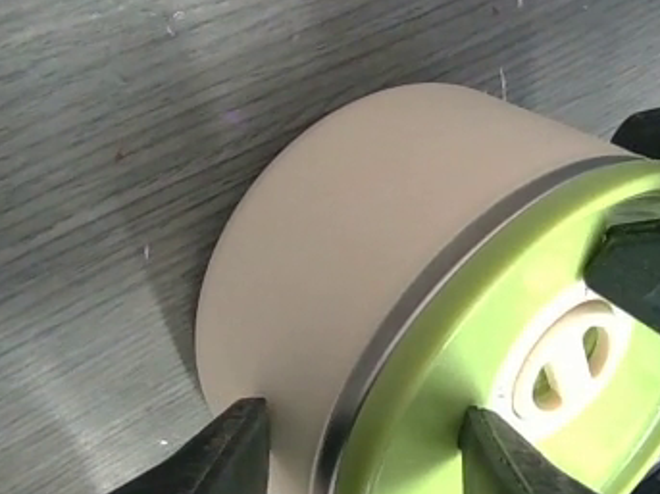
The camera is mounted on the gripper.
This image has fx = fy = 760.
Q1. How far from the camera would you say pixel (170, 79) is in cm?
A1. 15.4 cm.

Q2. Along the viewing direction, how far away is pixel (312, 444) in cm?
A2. 13.4 cm.

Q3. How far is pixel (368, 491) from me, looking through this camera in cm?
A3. 13.0 cm.

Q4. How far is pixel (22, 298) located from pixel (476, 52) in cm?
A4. 12.3 cm.

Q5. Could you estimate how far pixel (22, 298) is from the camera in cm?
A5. 15.5 cm.

